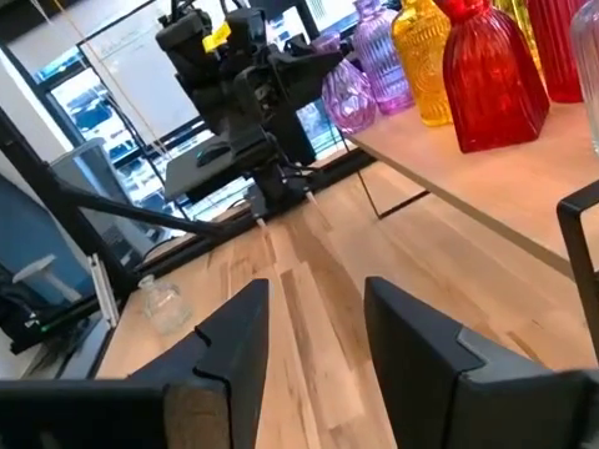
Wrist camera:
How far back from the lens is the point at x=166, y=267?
It's roughly 81.4 centimetres from the lens.
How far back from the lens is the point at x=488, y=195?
It's roughly 25.1 centimetres from the lens.
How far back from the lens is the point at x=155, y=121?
It's roughly 322.4 centimetres from the lens.
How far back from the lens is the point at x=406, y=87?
It's roughly 45.4 centimetres from the lens.
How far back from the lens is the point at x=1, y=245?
It's roughly 259.9 centimetres from the lens.
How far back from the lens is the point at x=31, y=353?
It's roughly 306.0 centimetres from the lens.
